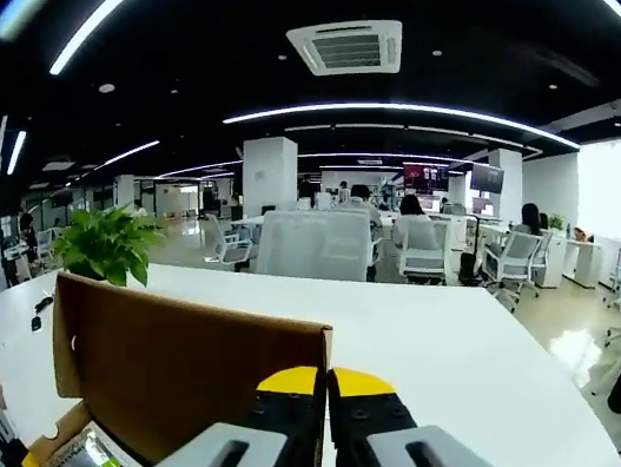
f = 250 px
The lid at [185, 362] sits 128 millimeters from the camera.
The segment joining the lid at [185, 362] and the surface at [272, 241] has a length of 905 millimeters.
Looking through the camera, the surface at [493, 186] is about 2583 millimeters away.
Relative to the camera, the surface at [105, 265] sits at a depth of 470 millimeters.
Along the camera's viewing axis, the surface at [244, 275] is 959 millimeters out.
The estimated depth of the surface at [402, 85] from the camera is 2585 millimeters.
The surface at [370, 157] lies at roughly 5067 millimeters from the camera.
